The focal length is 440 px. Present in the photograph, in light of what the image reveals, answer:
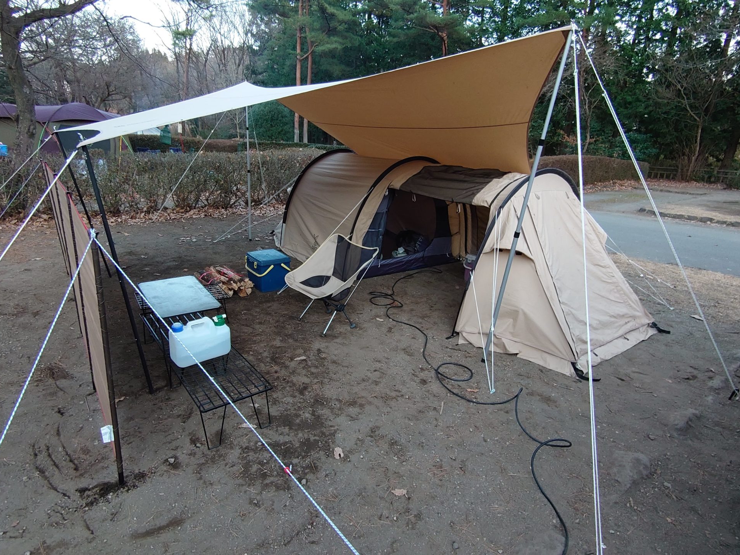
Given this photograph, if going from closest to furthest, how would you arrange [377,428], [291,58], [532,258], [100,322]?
[100,322] < [377,428] < [532,258] < [291,58]

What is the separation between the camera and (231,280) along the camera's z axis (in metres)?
4.49

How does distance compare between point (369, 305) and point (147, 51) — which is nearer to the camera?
point (369, 305)

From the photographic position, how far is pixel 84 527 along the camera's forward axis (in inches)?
72.0

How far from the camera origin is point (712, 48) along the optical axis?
1744cm

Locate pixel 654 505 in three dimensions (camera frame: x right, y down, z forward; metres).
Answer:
(1.39, 1.12, 2.20)

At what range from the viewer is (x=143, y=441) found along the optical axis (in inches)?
92.8

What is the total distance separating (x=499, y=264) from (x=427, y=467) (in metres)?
1.84

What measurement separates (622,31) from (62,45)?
20255mm

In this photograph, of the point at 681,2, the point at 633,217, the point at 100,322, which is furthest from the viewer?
the point at 681,2

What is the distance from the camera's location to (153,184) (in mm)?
7429

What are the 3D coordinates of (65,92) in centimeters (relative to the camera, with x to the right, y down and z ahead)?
(-1353, -822, 1891)

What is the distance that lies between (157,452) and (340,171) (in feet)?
12.7

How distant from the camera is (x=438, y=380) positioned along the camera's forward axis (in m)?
3.17

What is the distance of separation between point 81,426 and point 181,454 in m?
0.65

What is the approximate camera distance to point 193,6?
756 centimetres

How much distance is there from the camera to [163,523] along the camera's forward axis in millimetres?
1887

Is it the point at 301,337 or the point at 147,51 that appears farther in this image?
the point at 147,51

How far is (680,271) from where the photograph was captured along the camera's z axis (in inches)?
238

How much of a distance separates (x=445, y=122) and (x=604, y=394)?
8.20 feet

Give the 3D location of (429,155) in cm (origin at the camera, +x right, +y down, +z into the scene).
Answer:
(66, -136, 493)

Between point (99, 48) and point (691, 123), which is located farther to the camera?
point (691, 123)

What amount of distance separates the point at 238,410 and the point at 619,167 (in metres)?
17.5
